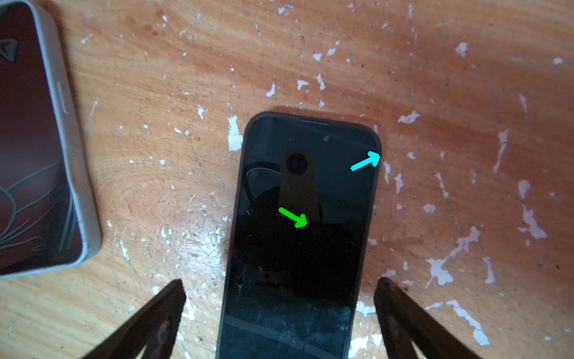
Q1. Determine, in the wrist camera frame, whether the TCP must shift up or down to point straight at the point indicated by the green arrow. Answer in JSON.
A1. {"value": "up"}

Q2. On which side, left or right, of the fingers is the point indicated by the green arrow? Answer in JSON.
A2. {"value": "right"}

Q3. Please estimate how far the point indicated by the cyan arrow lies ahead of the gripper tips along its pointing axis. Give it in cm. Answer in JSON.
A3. {"value_cm": 3.6}

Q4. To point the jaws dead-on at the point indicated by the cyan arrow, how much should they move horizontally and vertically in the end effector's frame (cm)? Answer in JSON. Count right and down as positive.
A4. {"right_cm": 5.2, "down_cm": -4.8}

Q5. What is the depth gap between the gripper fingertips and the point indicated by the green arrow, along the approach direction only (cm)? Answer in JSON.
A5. {"value_cm": 2.5}

